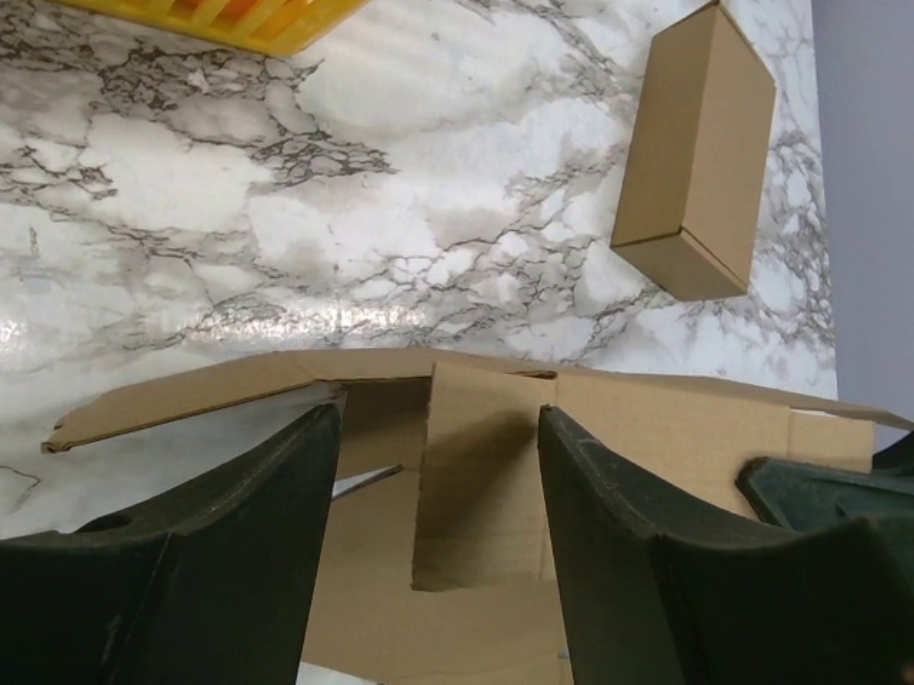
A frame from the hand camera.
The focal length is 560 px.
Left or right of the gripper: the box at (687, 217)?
right
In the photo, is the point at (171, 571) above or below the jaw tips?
below
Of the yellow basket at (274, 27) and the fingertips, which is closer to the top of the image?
the yellow basket at (274, 27)
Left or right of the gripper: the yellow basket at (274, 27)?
left
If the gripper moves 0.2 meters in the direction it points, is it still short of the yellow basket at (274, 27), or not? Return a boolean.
false
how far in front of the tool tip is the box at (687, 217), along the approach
19.7 centimeters
